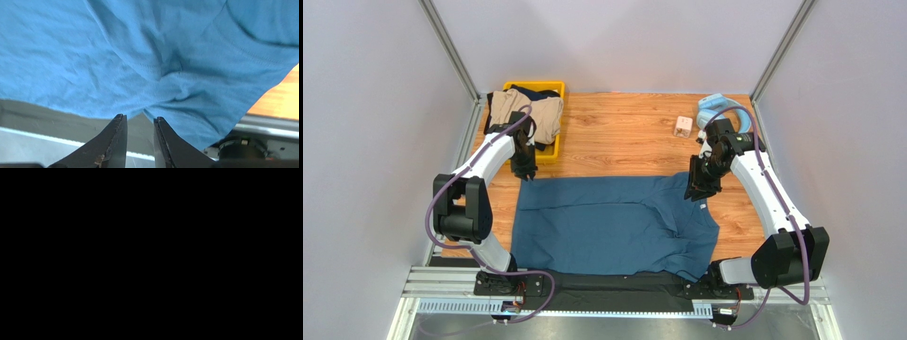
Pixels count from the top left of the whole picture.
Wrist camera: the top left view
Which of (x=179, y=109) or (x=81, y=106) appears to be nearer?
(x=179, y=109)

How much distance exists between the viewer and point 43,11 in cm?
30.3

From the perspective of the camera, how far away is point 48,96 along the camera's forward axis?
417 millimetres

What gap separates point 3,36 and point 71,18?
12.9 centimetres

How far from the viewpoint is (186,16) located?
26.2cm

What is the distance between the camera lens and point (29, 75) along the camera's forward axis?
0.398 meters

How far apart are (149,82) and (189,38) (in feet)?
0.288

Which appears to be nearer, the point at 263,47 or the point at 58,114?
the point at 263,47

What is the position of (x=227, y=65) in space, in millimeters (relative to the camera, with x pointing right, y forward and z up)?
(92, 289, 21)

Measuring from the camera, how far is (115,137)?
10.2cm

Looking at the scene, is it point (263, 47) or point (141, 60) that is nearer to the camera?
point (263, 47)

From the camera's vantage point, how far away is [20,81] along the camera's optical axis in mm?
414

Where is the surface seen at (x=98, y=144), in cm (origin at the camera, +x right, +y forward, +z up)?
(-2.0, 9.3, -2.3)

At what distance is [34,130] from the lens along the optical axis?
50.8 cm

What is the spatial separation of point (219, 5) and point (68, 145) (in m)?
0.418

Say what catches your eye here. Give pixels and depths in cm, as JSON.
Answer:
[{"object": "shirt", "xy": [127, 22], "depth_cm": 28.3}]

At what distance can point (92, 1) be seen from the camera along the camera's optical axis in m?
0.272

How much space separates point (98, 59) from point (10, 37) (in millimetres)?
141
